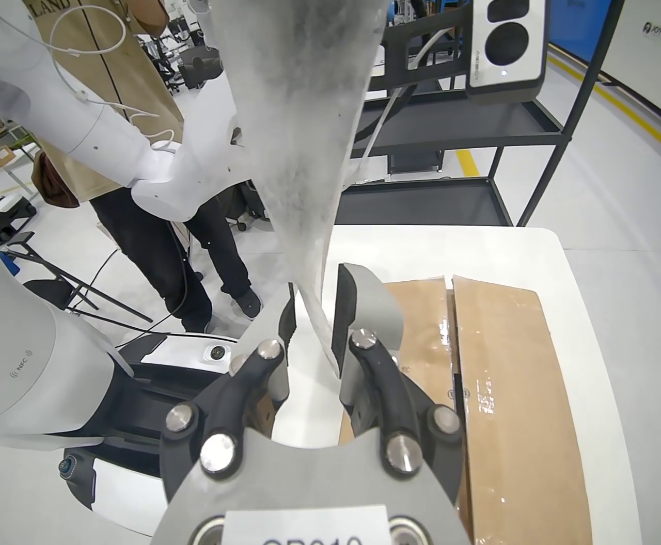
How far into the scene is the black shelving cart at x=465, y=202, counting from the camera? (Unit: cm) Maybe 97.2 cm.
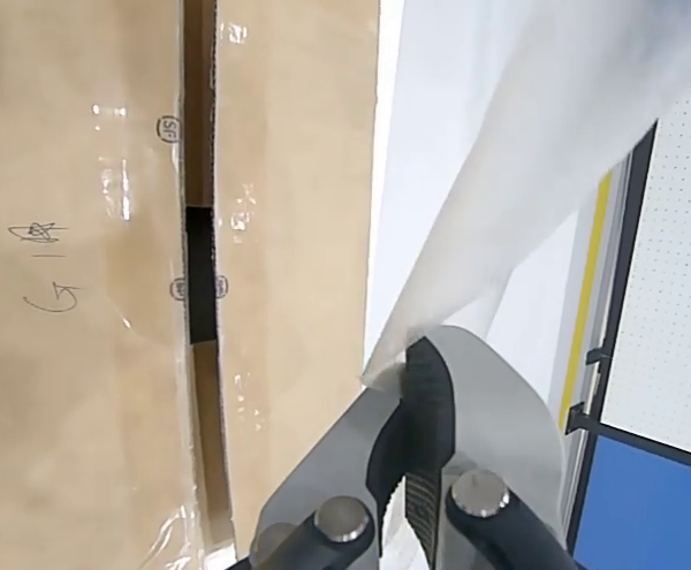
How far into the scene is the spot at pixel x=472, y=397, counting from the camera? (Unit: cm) Maybe 9.5 cm.
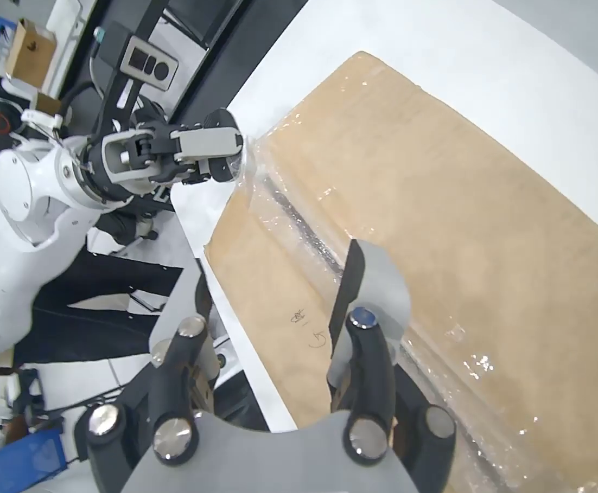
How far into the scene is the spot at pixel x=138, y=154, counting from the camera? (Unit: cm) Maybe 20.6 cm.
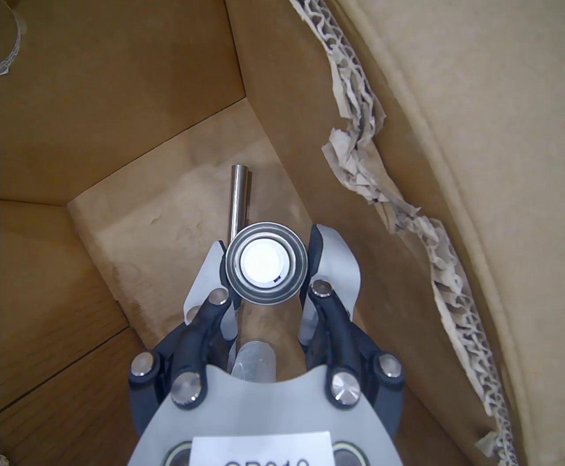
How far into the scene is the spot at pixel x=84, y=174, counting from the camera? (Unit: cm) Maybe 18.4 cm.
